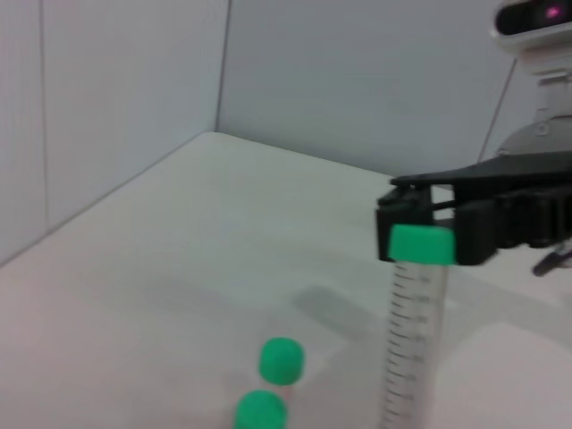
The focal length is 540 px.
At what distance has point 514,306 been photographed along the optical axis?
20.59 inches

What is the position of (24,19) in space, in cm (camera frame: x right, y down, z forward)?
(-17.3, -13.4, 37.3)

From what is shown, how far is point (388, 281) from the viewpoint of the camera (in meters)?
0.52

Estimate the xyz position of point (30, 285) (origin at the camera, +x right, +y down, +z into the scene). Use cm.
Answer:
(-19.3, 5.3, 42.6)

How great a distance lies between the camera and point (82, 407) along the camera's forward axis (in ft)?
1.11

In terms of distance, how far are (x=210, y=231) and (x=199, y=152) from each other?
18.8 centimetres

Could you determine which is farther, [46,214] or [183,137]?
[183,137]

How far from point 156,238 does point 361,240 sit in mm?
213

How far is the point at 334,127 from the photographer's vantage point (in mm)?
738

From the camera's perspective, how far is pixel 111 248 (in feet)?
1.60

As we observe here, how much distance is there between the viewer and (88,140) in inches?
19.48

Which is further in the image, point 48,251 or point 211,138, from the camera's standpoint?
point 211,138

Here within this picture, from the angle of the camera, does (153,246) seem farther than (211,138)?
No

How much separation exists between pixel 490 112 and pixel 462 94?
41 millimetres

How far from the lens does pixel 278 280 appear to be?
491mm

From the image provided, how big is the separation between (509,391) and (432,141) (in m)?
0.38

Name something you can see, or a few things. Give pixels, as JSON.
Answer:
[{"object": "tube", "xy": [410, 349]}]

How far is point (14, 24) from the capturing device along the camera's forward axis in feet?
1.20
